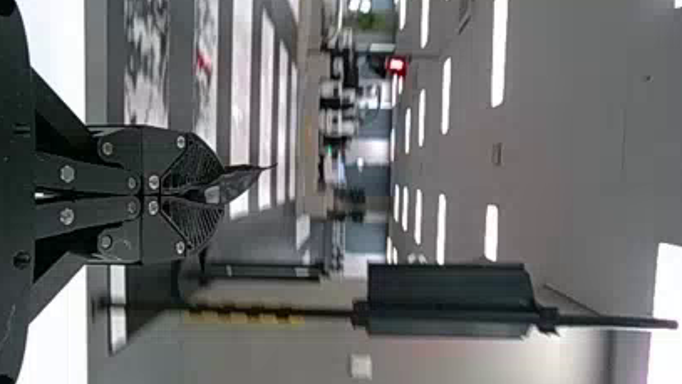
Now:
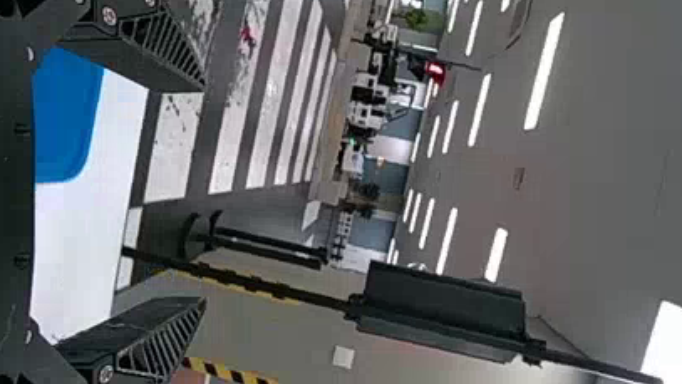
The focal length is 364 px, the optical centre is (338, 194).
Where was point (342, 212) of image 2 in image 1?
[334, 220]
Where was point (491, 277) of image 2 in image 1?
[491, 255]
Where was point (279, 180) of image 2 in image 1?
[263, 203]
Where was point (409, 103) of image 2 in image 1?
[377, 102]
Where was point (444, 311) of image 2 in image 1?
[451, 297]
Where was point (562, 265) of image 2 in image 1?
[556, 230]
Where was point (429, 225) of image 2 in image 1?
[421, 217]
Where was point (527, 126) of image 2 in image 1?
[494, 102]
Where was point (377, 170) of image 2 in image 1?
[360, 174]
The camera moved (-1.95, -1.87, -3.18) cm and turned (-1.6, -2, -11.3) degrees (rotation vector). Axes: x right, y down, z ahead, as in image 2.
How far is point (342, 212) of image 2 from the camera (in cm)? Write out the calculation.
Same point in image 1: (334, 220)
Lens distortion: small
Corrected for the turn = (334, 220) rotated by (1.6, 2, 11.3) degrees = (343, 210)
Parallax in y = 210 - 212 = -2 px, too small to triangulate
Depth by eye ~ 1374.5 cm
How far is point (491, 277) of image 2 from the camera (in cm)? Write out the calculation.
Same point in image 1: (491, 255)
Lens distortion: small
Corrected for the turn = (491, 255) rotated by (1.6, 2, 11.3) degrees = (491, 276)
Parallax in y = 276 - 277 = -1 px, too small to triangulate
Depth by eye ~ 413.8 cm
